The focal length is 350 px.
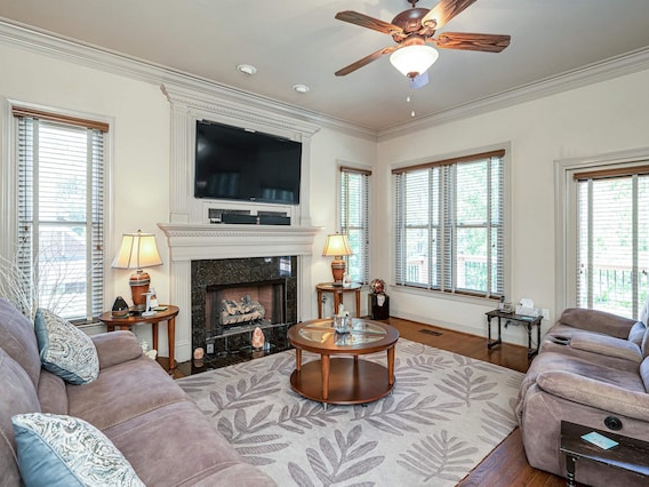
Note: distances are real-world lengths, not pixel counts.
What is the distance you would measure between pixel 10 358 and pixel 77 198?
2.19 m

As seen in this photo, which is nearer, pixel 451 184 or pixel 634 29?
pixel 634 29

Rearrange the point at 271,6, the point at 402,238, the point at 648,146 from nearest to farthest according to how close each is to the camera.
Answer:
the point at 271,6 < the point at 648,146 < the point at 402,238

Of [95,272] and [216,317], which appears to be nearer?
[95,272]

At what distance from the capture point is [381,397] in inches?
104

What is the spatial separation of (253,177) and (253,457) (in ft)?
9.83

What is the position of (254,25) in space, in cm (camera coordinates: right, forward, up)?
(-57, 283, 177)

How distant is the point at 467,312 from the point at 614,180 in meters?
2.19

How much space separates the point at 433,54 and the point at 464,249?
3.02 metres

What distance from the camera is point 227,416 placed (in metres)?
2.56

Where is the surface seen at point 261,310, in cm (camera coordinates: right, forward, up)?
(-81, 447, -86)

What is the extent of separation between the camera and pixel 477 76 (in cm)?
364

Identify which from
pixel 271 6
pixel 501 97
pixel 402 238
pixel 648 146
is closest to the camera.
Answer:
pixel 271 6

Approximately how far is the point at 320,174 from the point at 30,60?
3.16m

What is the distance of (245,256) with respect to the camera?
4.15 m

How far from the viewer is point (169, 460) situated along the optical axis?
134 cm

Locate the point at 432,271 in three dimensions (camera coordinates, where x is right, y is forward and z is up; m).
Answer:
(1.58, 5.00, -0.41)

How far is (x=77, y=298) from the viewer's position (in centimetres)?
321

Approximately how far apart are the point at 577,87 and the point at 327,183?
10.2ft

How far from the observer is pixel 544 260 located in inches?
153

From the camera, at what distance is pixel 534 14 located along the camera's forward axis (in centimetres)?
262

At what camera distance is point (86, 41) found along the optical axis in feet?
10.1

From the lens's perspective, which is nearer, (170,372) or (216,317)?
(170,372)
